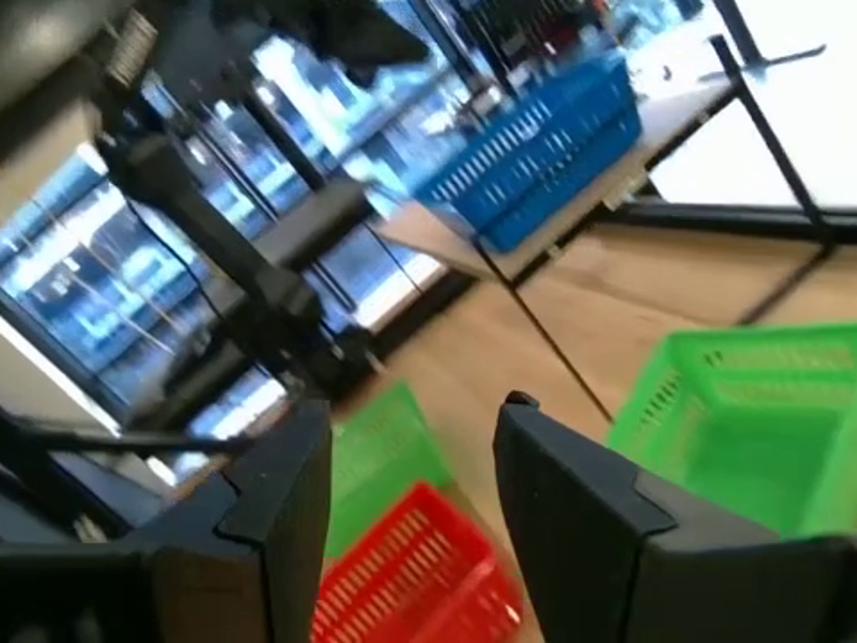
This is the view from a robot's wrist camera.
Lining my fingers up with the blue basket located at <552, 143> takes a sideways move of 10.7 cm right.
Centering the tool tip on the green basket located at <754, 418> calls for a sideways translation of 22.4 cm right.
From the fingertips, the distance to the red basket located at <416, 588> comes to 35.8 cm.
The up/down offset of the blue basket located at <552, 143> from the tool axis, in the gripper frame, is 3.4 cm up.
